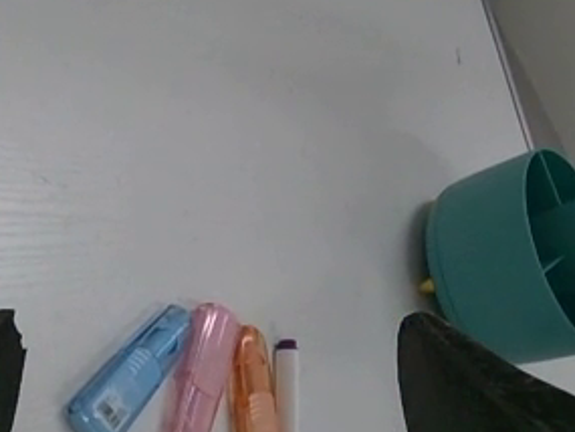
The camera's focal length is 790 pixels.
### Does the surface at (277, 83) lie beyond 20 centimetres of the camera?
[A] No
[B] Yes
B

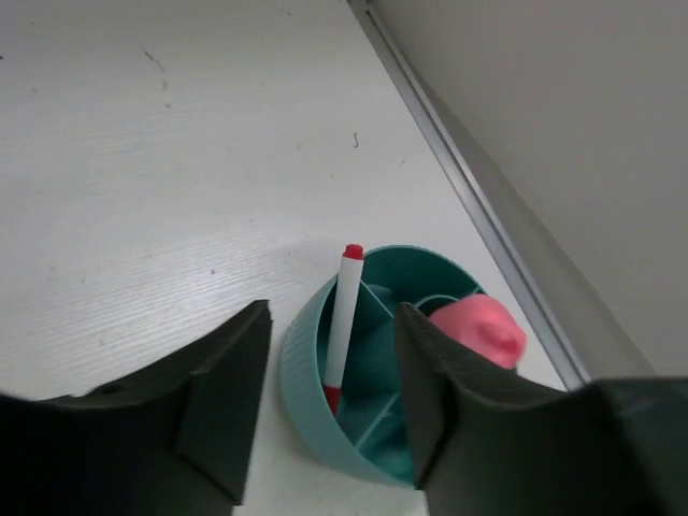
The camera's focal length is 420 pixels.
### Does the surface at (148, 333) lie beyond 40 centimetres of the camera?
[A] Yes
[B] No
B

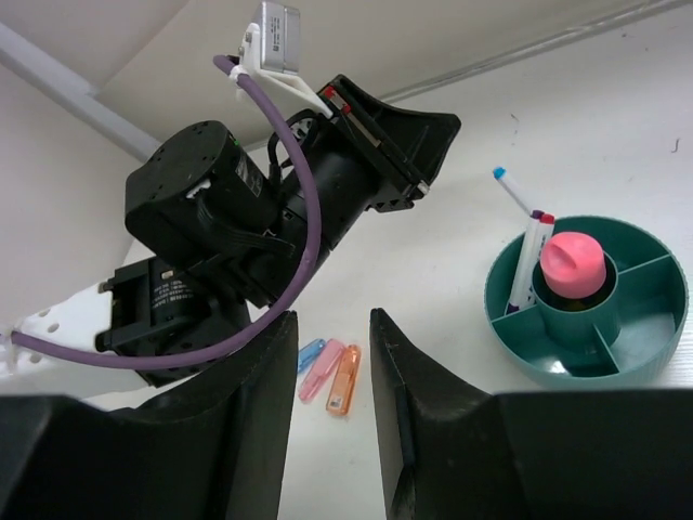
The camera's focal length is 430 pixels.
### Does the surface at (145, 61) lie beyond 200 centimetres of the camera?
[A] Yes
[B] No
B

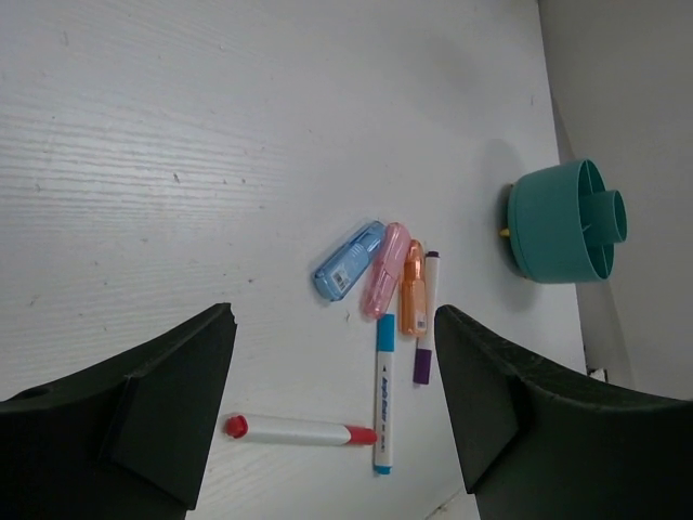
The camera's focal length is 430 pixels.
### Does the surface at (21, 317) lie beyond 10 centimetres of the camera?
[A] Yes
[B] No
A

